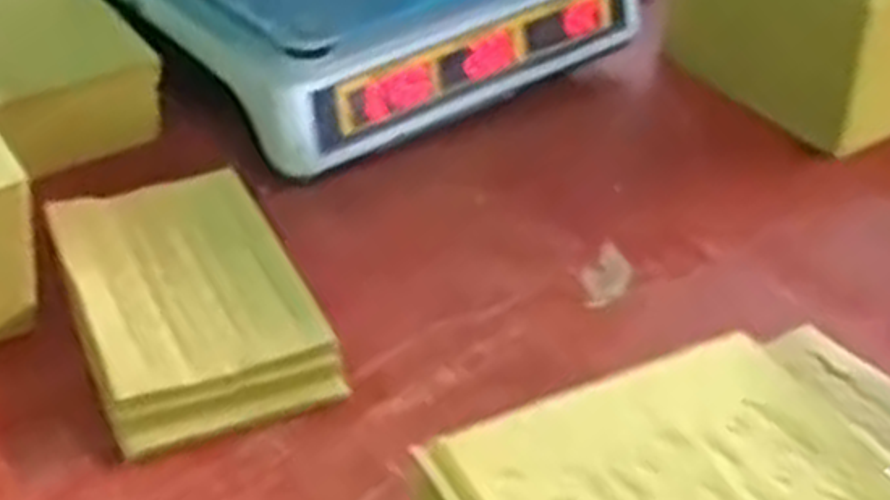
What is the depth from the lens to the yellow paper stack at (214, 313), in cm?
69.8
